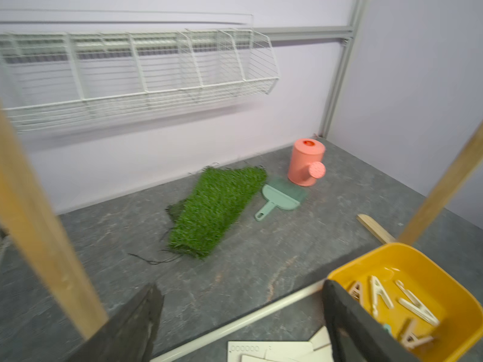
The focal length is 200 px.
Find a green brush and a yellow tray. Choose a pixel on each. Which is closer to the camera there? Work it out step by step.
Green brush: at (284, 194), depth ≈ 62.8 cm
Yellow tray: at (395, 261), depth ≈ 44.2 cm
Compare the depths: 44.2 < 62.8
Answer: yellow tray
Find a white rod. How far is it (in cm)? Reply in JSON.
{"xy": [189, 347], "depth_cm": 33.9}
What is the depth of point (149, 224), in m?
0.537
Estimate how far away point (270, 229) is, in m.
0.533
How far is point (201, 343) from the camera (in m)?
0.344
